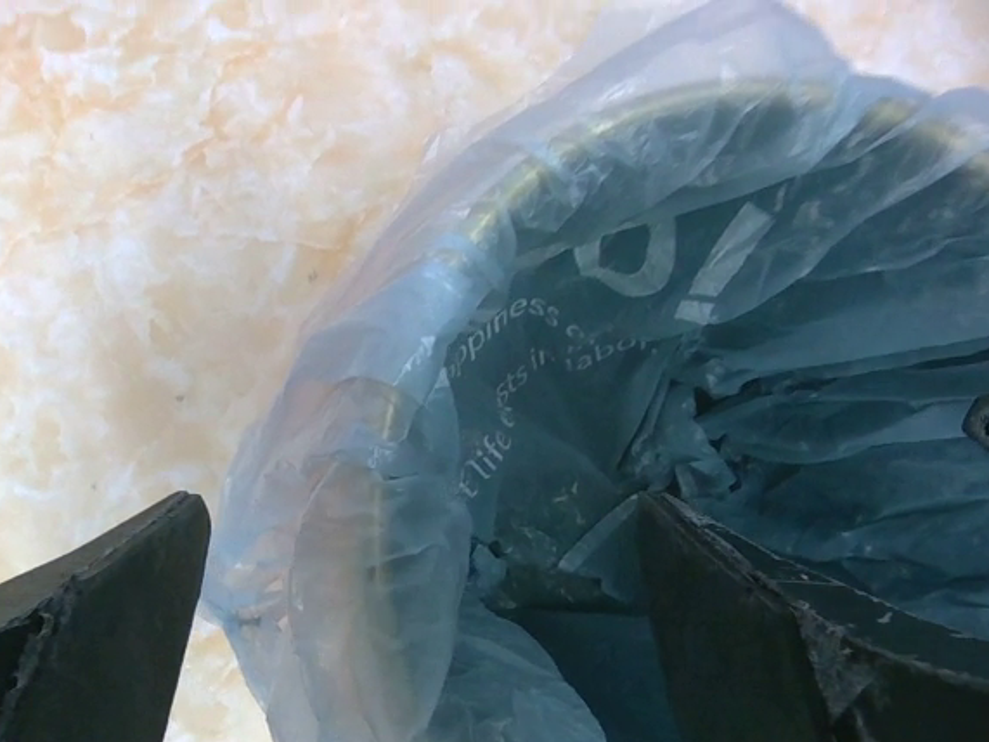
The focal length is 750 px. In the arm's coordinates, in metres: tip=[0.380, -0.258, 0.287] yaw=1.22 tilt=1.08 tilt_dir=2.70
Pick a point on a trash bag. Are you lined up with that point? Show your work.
Trash bag: pixel (400, 520)
Spot straight below the gripper: (417, 514)
Gap right in the image ≈ -0.004 m
Gap up in the image ≈ -0.001 m
Image right, in the arm's axes = (cos(yaw), sin(yaw)) = (cos(1.22), sin(1.22)) = (0.344, 0.939)
Image up, in the arm's axes = (-sin(yaw), cos(yaw)) = (-0.939, 0.344)
Move = gap right × image right + gap up × image up = -0.004 × (0.344, 0.939) + (-0.001) × (-0.939, 0.344) = (0.000, -0.004) m
Goal = tip + move = (0.380, -0.258) + (0.000, -0.004) = (0.380, -0.262) m
Distance to move = √(0.000² + (-0.004)²) = 0.004 m
Lined up (within 0.02 m)? 0.004 < 0.02, so yes
